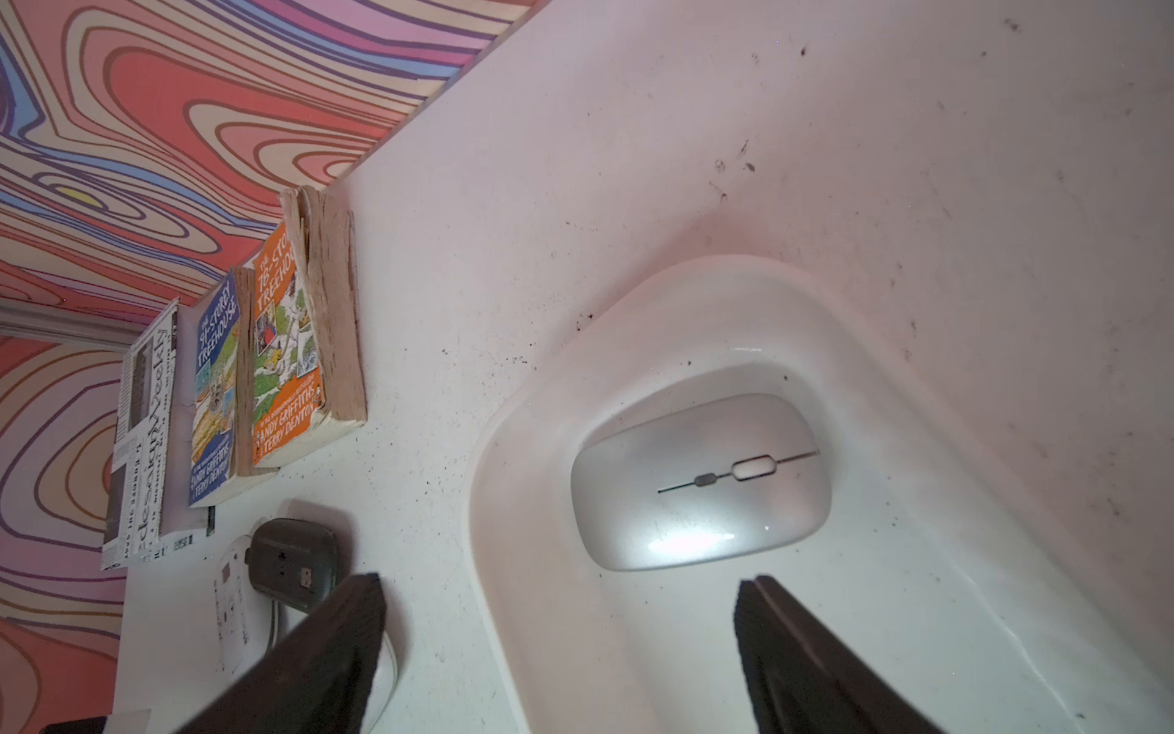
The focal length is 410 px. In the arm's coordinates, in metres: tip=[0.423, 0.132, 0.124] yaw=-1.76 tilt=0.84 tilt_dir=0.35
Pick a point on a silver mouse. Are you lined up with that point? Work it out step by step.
Silver mouse: pixel (699, 490)
Going straight down, the gripper lands at: (679, 543)
Error right in the image ≈ 0.009 m
Error up in the image ≈ 0.021 m
Image right, in the arm's axes = (cos(yaw), sin(yaw)) = (cos(-1.76), sin(-1.76)) = (-0.188, -0.982)
Image up, in the arm's axes = (-sin(yaw), cos(yaw)) = (0.982, -0.188)
Move = error right × image right + error up × image up = 0.009 × (-0.188, -0.982) + 0.021 × (0.982, -0.188) = (0.019, -0.013) m
Target = tip + move = (0.423, 0.132) + (0.019, -0.013) = (0.442, 0.119) m
Distance to move = √(0.019² + (-0.013)²) = 0.023 m
Lined up (within 0.02 m)? 0.023 ≥ 0.02, so no
